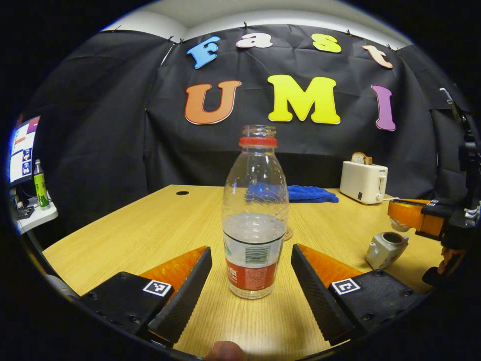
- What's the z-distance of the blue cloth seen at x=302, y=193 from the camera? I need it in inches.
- Roughly 20.9 in
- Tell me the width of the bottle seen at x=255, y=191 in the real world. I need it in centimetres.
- Roughly 5.2 cm
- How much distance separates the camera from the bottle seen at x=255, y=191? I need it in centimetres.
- Roughly 11.3 cm
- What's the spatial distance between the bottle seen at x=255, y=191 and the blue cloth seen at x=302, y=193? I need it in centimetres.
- Roughly 45.0 cm
